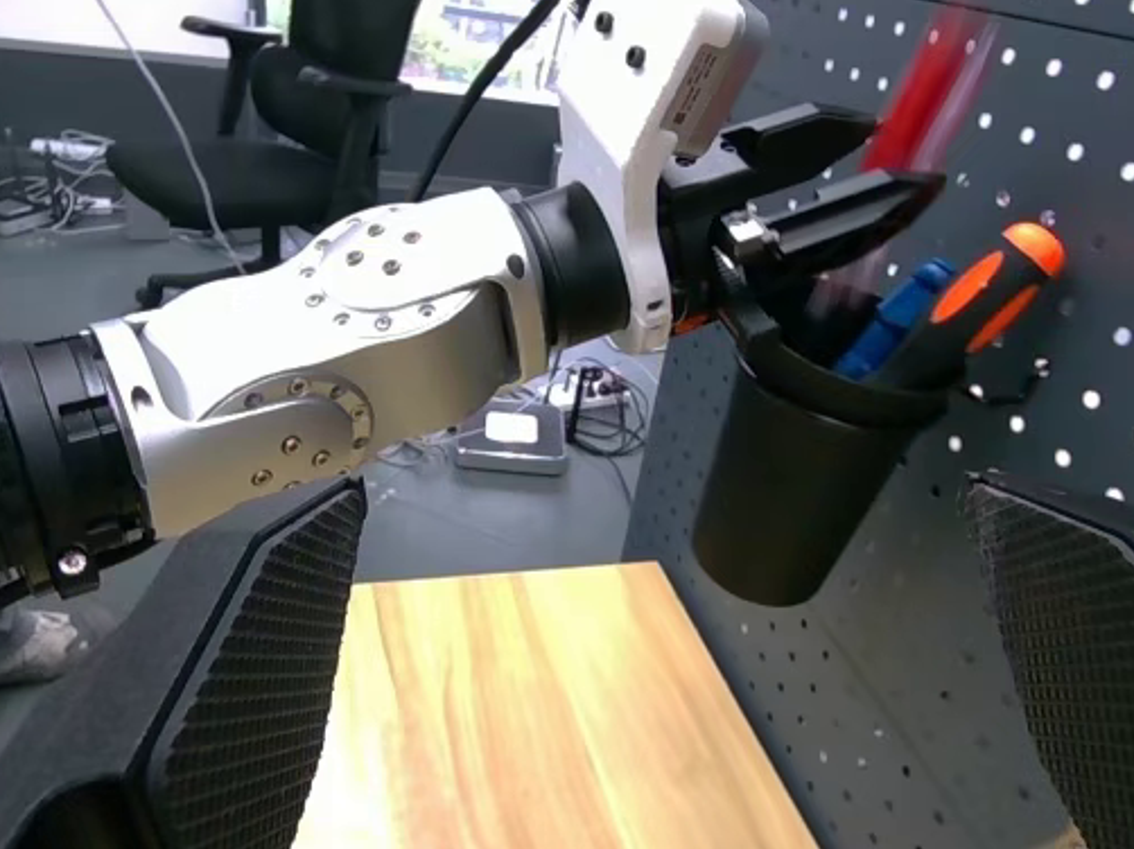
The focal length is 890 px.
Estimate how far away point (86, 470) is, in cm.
21.3
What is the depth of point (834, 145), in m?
0.284
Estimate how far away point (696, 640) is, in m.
0.595
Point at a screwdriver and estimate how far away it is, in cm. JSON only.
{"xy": [983, 301], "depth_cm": 29.9}
